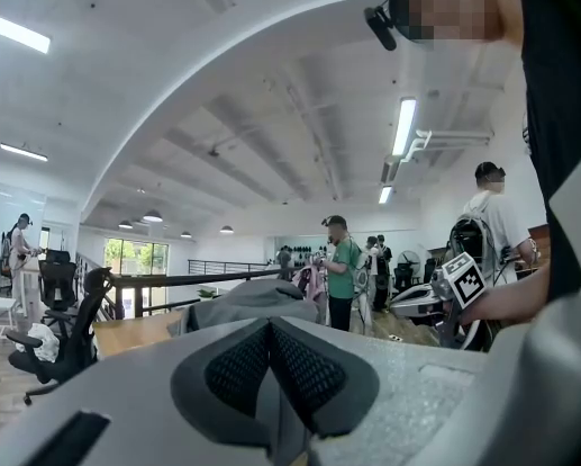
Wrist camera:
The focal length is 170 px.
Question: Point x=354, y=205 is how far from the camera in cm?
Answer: About 596 cm

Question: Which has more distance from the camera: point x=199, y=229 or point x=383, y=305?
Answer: Point x=199, y=229

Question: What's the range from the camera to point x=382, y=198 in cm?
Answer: About 463 cm

